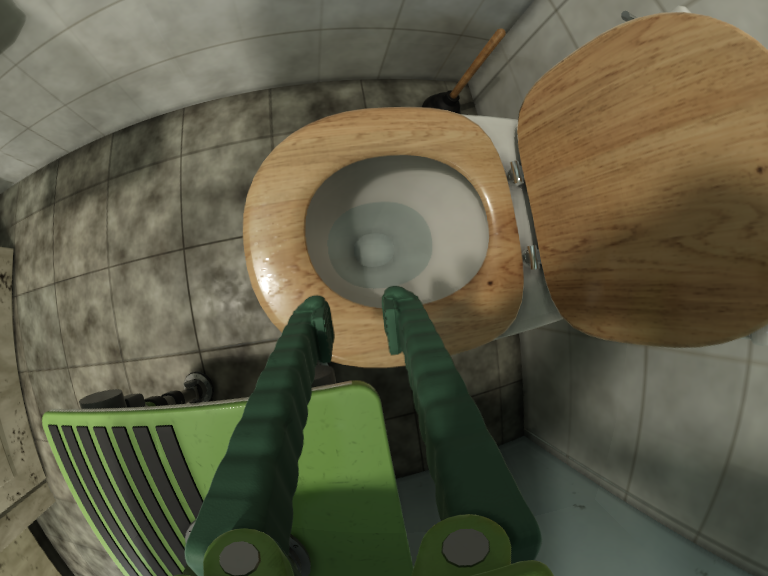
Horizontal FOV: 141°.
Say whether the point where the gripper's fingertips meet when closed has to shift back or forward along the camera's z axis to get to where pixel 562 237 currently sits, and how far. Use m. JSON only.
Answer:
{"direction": "forward", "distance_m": 0.184}

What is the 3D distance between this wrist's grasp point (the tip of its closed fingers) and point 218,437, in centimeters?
26.2

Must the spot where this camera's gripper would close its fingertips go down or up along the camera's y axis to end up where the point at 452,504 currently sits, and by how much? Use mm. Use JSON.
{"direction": "down", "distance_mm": 28}

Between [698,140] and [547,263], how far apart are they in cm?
30.6

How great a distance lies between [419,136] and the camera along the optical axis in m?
0.455

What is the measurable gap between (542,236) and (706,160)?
292mm

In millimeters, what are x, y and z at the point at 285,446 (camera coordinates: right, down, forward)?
(-33, 53, 92)

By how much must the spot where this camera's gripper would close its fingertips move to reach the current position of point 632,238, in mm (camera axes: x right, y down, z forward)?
(330, -85, 69)

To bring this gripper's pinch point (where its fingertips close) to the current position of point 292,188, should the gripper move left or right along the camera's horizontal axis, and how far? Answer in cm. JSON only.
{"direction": "left", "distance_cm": 11.1}

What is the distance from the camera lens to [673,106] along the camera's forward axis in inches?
7.70

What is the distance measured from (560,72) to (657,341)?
0.394 metres

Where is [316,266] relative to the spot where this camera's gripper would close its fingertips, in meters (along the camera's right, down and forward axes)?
(-0.106, -0.063, 0.340)

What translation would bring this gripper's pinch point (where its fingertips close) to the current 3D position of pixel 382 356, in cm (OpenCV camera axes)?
(1.8, 7.5, 21.1)

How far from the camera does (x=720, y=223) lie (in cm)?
18.2

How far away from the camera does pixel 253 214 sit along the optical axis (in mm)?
408

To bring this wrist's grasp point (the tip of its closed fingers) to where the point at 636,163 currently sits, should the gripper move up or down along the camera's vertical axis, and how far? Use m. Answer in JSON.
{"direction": "up", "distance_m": 0.174}

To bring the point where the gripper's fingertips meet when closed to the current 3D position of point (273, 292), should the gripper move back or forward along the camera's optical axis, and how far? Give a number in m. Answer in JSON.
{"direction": "forward", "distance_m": 0.182}

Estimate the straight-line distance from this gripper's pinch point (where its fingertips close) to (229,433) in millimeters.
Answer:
248

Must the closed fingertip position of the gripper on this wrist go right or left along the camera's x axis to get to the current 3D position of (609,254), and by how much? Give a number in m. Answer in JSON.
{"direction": "right", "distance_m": 0.321}

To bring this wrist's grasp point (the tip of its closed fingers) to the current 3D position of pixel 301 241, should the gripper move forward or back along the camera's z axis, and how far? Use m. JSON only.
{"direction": "forward", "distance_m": 0.193}
